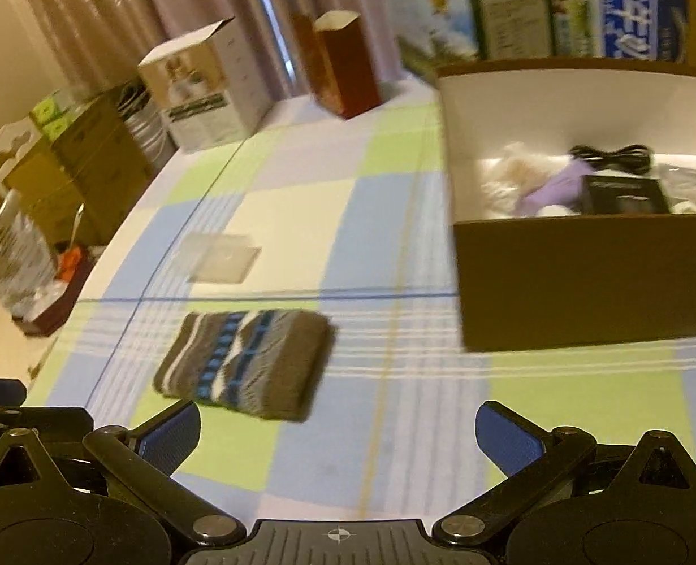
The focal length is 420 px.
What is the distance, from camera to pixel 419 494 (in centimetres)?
23.5

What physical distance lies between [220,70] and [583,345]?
0.57 m

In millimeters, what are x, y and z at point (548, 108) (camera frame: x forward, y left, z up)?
(376, -207, 181)

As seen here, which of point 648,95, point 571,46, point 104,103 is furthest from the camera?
point 104,103

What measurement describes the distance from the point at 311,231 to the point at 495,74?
248mm

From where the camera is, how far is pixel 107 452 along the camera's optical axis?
73mm

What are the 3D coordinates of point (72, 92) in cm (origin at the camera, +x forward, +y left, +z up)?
(111.8, 93.4, 66.5)

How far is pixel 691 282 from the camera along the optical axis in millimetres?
205

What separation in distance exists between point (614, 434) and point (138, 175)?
150.7 cm

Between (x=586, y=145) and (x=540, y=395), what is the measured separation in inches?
11.68

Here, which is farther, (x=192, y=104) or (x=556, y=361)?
(x=192, y=104)

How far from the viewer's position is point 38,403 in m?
0.37

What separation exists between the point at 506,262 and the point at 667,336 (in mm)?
160

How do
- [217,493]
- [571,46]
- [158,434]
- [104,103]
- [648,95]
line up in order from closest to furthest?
[158,434]
[217,493]
[648,95]
[571,46]
[104,103]

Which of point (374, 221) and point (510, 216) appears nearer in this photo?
point (510, 216)

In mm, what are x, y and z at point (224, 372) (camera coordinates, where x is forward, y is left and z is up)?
(316, 96, -70)

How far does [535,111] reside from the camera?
382 millimetres

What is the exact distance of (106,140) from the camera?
114.9 centimetres

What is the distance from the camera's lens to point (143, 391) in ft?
1.14

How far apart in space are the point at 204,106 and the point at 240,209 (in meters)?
0.22

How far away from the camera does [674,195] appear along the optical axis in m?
0.30

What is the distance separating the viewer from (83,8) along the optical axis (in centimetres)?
122.8
